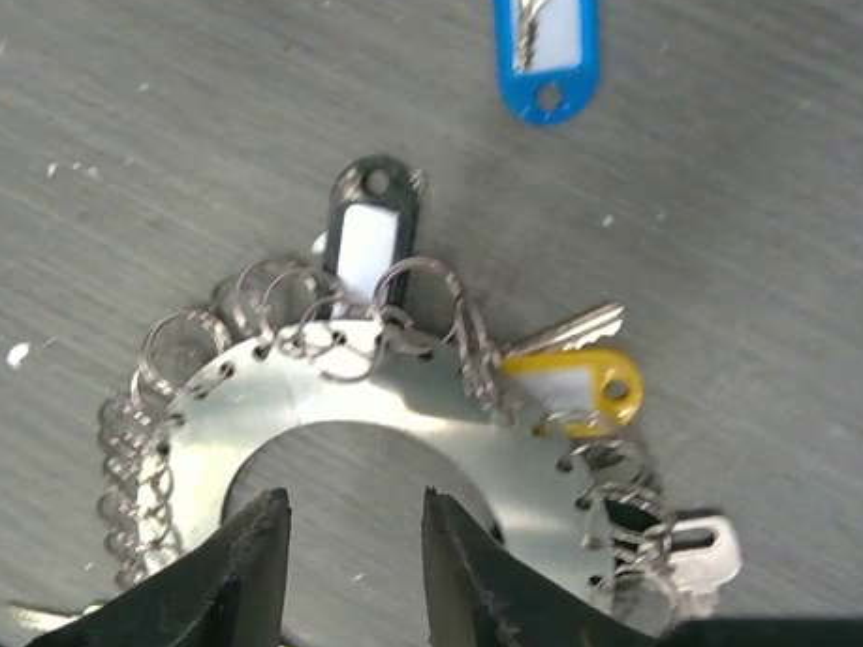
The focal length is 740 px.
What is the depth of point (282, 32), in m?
0.177
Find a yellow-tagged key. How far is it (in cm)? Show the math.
Pixel: (593, 390)
Opposite edges: (529, 392), (643, 392)
Apparent size = 643 − 529 = 114 px
True size ≈ 2.8 cm
Distance = focal length × true size ÷ apparent size = 740 × 2.8 ÷ 114 = 18.2 cm
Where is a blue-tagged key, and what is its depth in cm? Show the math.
Pixel: (548, 38)
Opposite edges: (496, 42), (596, 39)
Apparent size = √((596 − 496)² + (42 − 39)²) = 100 px
True size ≈ 2.1 cm
Distance = focal length × true size ÷ apparent size = 740 × 2.1 ÷ 100 = 15.5 cm
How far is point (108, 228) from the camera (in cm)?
20.4
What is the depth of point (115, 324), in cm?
21.3
